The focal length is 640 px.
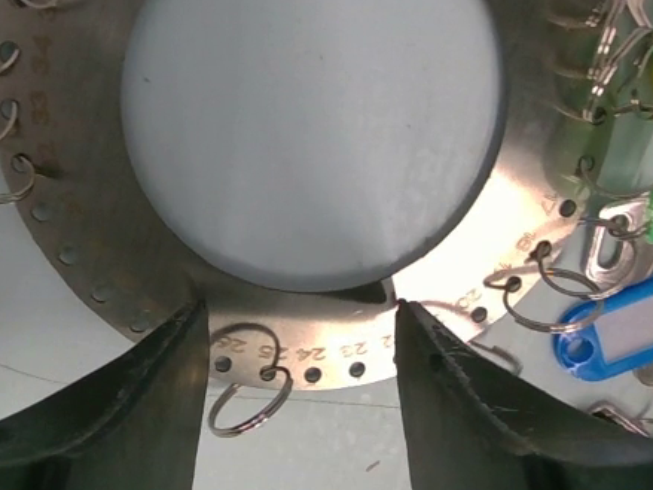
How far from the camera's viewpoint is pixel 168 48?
136 mm

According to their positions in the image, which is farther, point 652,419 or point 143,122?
point 652,419

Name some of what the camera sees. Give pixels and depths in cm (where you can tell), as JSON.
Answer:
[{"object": "blue tag", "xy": [649, 320], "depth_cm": 17.1}, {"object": "keyring", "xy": [30, 179]}]

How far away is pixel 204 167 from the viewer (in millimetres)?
145

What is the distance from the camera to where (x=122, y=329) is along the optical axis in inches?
6.00

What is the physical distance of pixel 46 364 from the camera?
6.02 inches

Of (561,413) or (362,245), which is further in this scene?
(362,245)

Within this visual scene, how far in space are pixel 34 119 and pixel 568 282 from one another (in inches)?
5.32

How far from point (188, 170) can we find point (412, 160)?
5.2cm

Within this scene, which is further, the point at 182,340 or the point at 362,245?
the point at 362,245

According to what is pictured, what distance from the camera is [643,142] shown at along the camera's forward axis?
0.160 metres

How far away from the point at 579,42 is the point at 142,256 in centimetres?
11.3

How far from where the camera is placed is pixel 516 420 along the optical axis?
0.275 feet

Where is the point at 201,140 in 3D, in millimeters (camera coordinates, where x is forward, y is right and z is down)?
(143, -28, -23)

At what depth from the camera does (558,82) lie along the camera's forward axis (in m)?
0.151

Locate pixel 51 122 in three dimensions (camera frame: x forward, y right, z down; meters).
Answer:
(0.136, -0.060, -0.026)

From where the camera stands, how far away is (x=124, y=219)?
0.476 feet

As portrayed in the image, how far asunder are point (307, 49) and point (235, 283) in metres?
0.057
